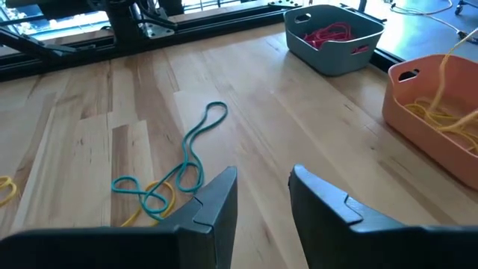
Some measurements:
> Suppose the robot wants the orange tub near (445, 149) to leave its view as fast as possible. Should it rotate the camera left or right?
Left.
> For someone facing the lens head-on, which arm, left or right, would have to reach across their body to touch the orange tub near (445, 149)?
Right.
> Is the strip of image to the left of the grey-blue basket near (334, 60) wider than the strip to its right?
Yes.
